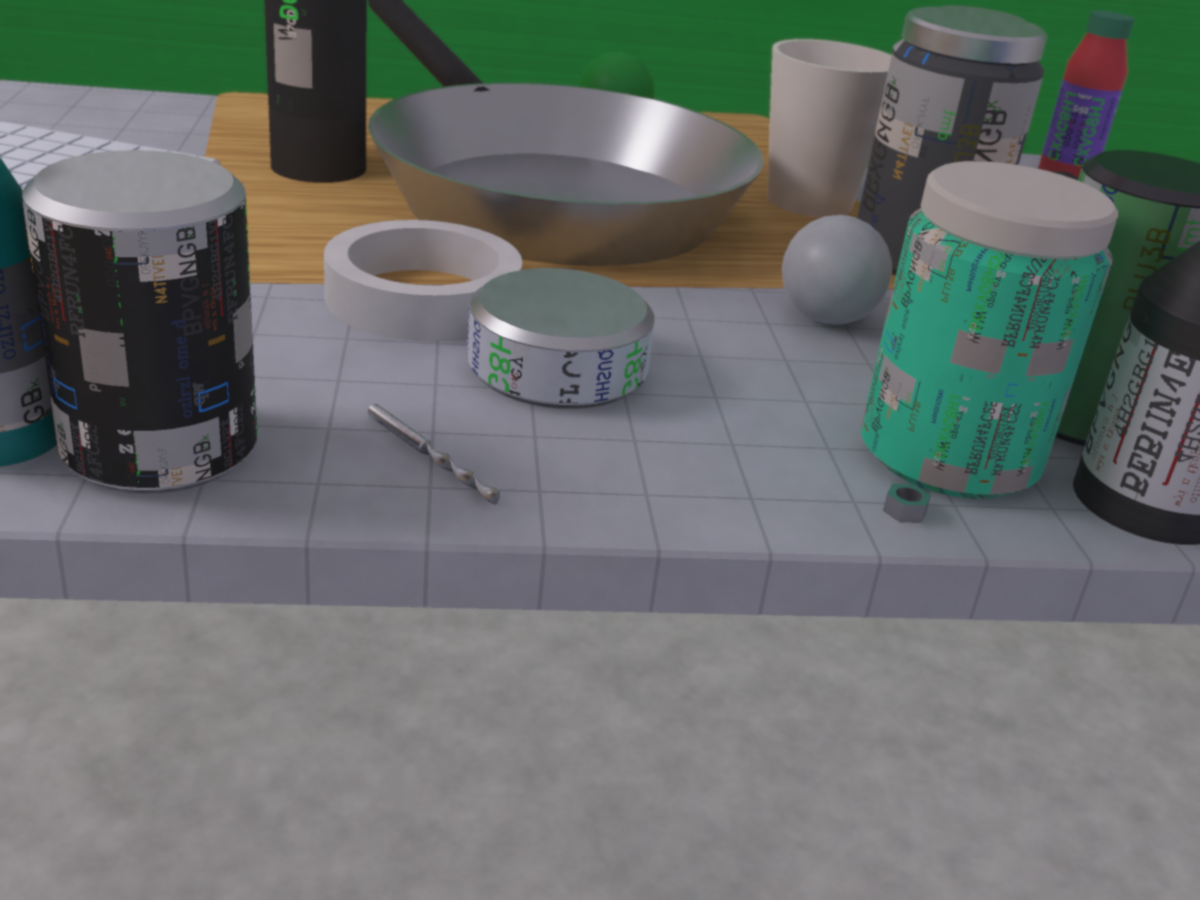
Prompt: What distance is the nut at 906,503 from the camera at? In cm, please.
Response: 49.5 cm

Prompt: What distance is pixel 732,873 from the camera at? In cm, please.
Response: 146.1 cm

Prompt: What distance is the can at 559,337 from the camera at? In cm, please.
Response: 53.5 cm

